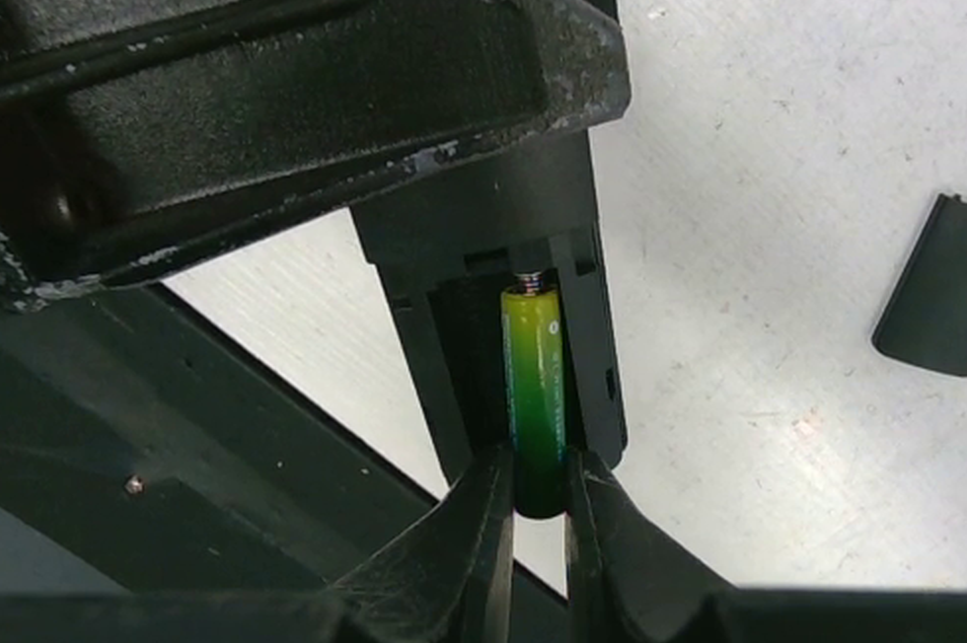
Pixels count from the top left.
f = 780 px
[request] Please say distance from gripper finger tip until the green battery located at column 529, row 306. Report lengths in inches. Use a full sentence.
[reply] The distance separating the green battery located at column 529, row 306 from the fingertips is 1.4in.
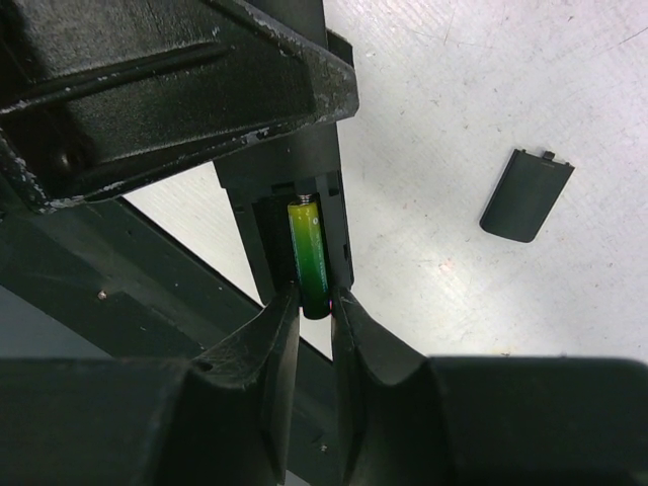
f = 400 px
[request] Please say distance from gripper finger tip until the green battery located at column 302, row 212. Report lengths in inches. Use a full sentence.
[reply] The distance separating the green battery located at column 302, row 212 from the fingertips is 1.4in.
